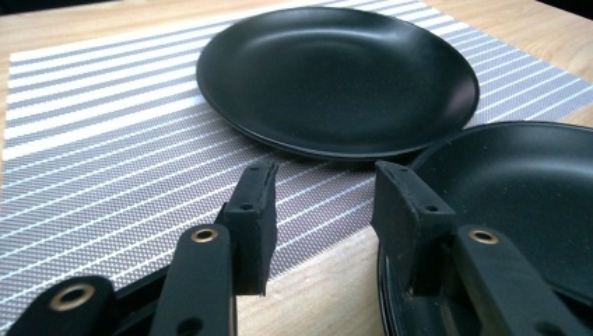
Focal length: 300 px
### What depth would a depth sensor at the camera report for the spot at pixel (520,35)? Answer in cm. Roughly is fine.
I'd estimate 39 cm.

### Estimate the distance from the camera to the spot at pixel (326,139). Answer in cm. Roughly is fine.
It's about 21 cm away.

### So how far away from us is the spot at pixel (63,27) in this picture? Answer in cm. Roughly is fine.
I'd say 32 cm.

